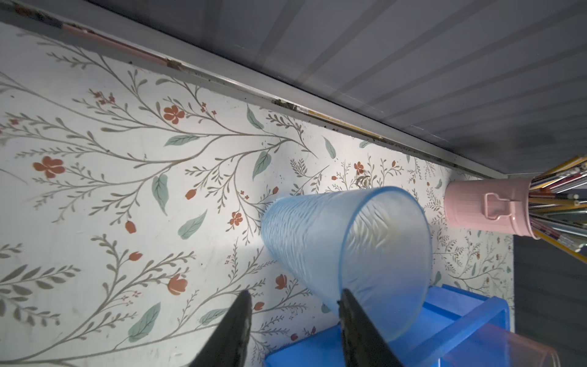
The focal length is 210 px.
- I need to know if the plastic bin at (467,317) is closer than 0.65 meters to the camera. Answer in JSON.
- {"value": true}
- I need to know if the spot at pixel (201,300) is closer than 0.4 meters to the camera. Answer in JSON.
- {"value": true}
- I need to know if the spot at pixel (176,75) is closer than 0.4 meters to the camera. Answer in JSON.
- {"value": true}
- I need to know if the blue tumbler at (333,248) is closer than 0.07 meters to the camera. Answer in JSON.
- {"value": false}
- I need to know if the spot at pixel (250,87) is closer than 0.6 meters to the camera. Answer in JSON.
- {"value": true}
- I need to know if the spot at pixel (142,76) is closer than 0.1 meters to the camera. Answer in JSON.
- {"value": false}
